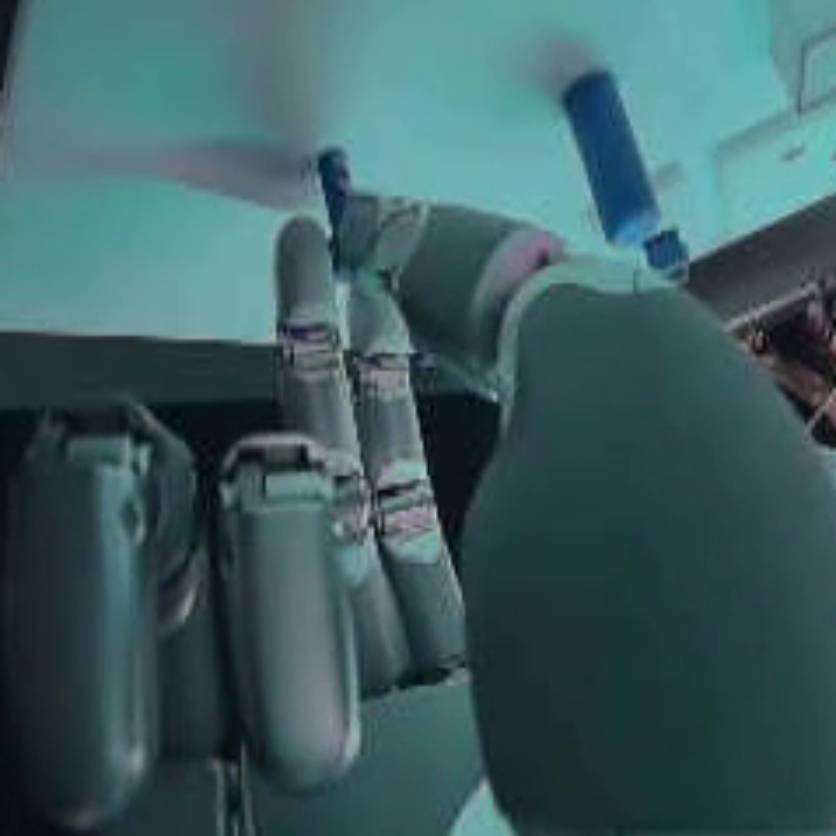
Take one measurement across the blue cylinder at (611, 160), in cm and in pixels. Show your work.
Physical size ~ 4.3 cm
Edge pixels: (584, 79), (638, 241)
Size in pixels = sqrt((638 - 584)**2 + (241 - 79)**2) = 171 px
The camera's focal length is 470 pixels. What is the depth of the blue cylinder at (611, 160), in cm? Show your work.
Depth = focal length * physical size / size in pixels = 470 * 4.3 / 171 = 11.8 cm
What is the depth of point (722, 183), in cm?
21.9
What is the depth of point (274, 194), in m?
0.134
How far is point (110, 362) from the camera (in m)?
0.188
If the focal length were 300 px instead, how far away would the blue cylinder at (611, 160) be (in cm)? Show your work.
Depth = focal length * physical size / size in pixels = 300 * 4.3 / 171 = 7.5 cm
